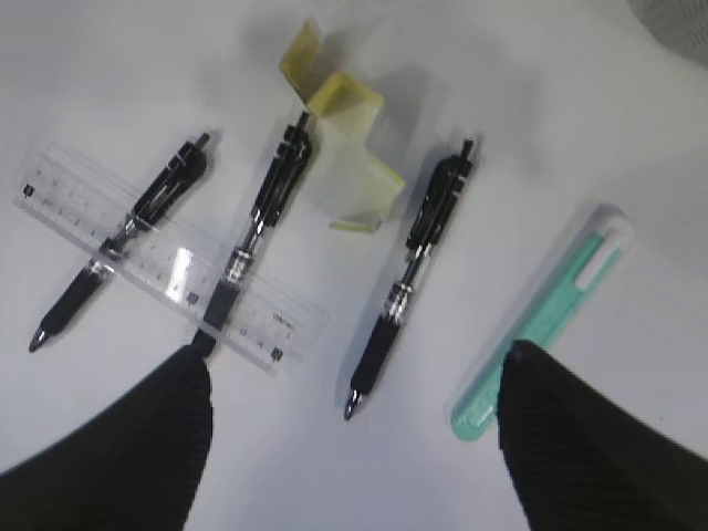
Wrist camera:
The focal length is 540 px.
**Which direction, right or left, should a viewer glance to move from the black pen at (454, 170) over to the ruler at (68, 193) in this picture?**
left

**If the ruler at (68, 193) and the black pen at (454, 170) were swept rightward together in the camera's view, which of the black pen at (454, 170) or the ruler at (68, 193) would be at the back, liable to be bumped from behind?**
the ruler

